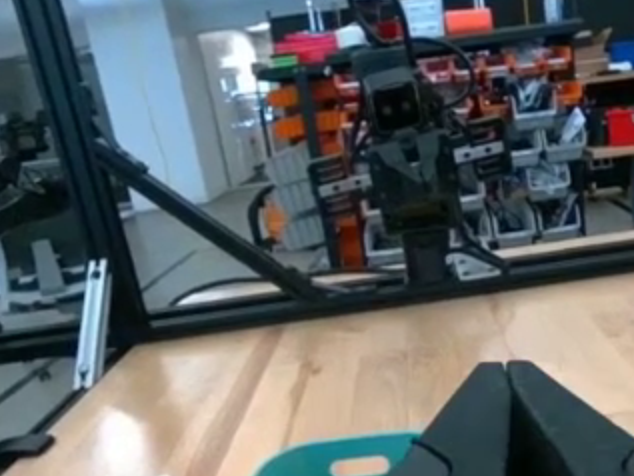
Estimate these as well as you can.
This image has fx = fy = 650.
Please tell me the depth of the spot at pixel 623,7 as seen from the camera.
about 138.7in
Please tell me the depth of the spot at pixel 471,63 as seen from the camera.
about 83.1in
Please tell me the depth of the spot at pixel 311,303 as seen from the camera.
about 29.8in
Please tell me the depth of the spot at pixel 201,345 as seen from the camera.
about 29.1in
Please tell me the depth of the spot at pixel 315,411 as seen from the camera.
about 20.9in
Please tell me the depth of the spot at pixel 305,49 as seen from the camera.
about 103.5in
